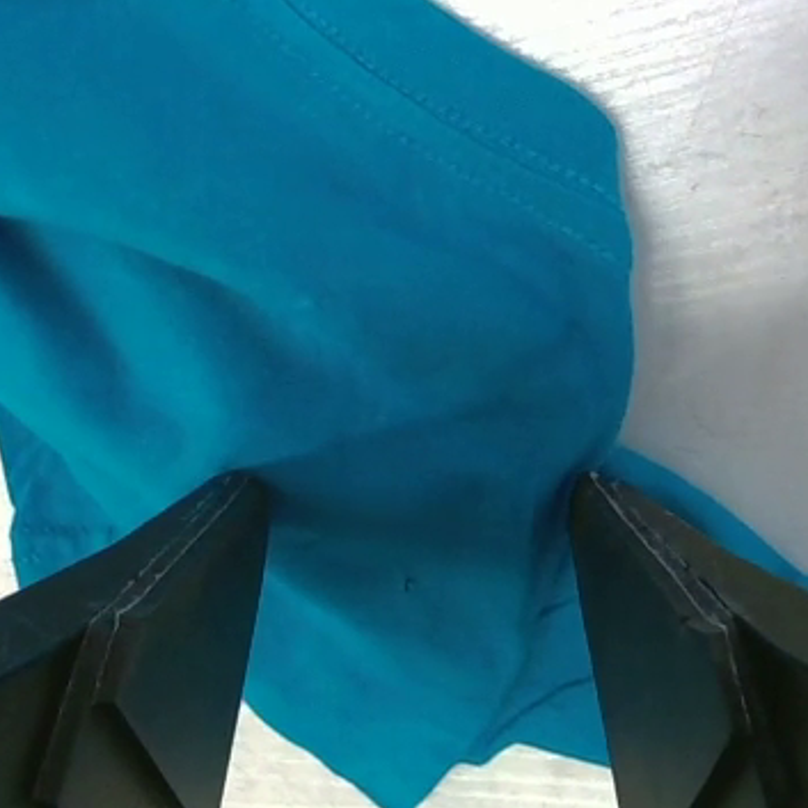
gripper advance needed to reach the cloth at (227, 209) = 3.9 centimeters.
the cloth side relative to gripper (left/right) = Left.
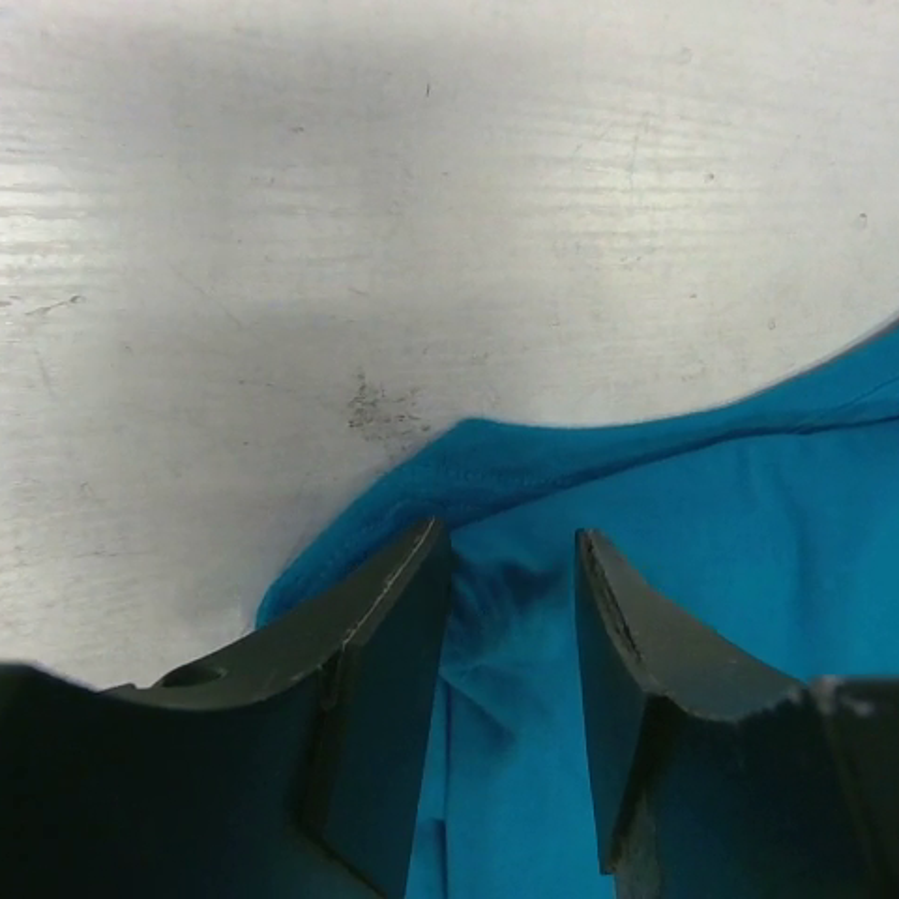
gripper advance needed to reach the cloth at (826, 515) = 4.2 centimeters.
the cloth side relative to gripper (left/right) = Right.
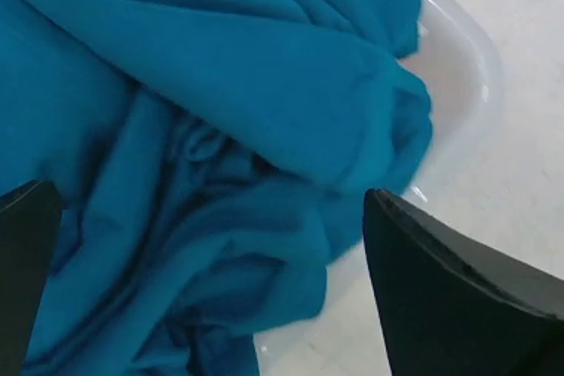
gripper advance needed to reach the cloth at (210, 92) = 4.4 centimeters.
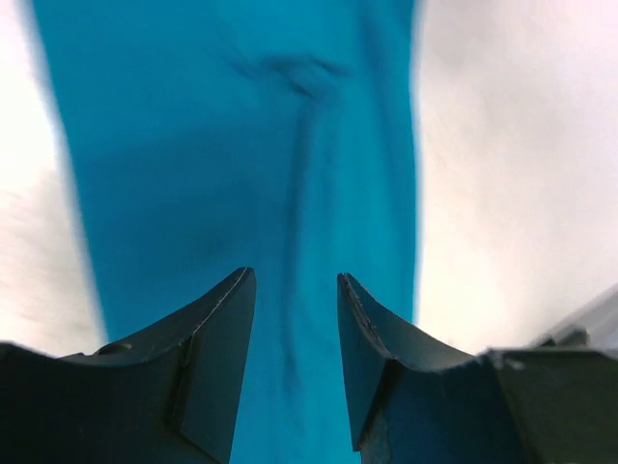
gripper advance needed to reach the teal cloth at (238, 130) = 9.7 centimeters.
